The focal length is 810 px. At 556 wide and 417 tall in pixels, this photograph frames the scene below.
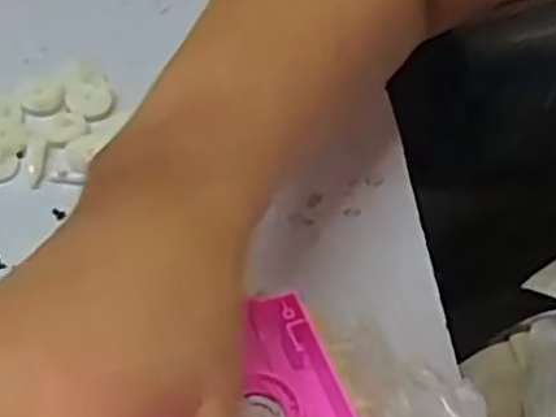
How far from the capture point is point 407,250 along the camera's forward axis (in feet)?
1.241

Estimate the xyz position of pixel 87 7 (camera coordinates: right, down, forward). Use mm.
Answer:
(-112, -115, 479)

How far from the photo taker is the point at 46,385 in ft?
0.556

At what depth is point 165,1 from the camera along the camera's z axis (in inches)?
19.32

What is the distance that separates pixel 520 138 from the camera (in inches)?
42.25

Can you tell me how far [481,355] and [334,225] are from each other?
112mm

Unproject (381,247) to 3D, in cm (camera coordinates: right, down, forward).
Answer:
(4.7, 1.9, 38.1)

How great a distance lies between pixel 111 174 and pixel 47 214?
0.494ft

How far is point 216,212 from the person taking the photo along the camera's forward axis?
229 millimetres

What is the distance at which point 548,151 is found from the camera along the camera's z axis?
108.2 cm

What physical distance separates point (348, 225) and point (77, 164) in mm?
133

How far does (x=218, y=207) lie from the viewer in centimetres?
23.1

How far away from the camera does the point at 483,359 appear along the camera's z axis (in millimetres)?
426

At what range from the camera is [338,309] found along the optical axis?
35.9cm

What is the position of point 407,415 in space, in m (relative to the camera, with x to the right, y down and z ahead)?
(0.045, 0.073, 0.284)
